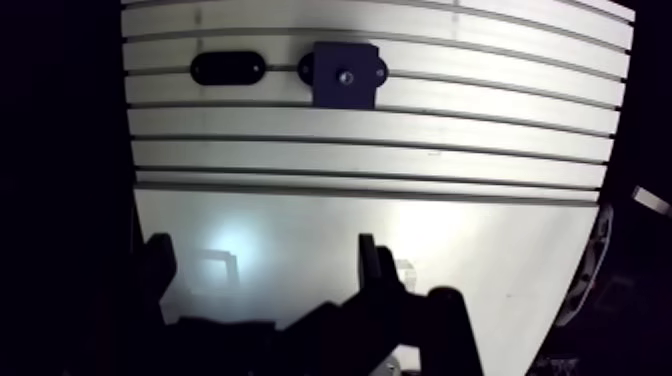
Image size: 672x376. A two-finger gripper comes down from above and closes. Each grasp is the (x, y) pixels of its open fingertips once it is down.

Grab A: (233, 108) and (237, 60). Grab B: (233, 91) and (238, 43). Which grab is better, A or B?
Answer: B

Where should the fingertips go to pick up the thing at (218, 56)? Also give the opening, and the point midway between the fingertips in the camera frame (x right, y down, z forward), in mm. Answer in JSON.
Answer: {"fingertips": [[222, 35], [223, 99]], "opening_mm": 89, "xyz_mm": [-148, -178, 484]}

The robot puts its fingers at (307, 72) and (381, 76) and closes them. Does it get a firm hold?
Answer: Yes

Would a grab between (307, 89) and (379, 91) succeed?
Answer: Yes

